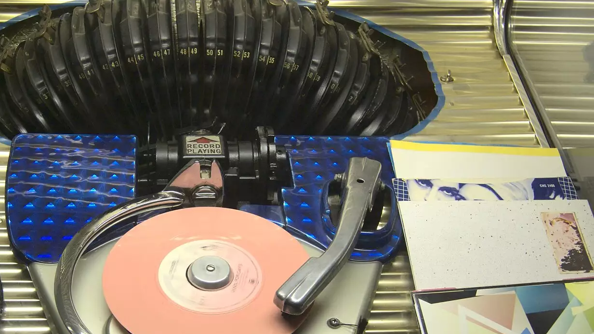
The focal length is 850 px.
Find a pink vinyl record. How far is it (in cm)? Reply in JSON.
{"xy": [192, 307], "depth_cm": 71.3}
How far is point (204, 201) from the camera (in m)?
0.809
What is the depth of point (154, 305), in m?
0.713
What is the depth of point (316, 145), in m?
0.866
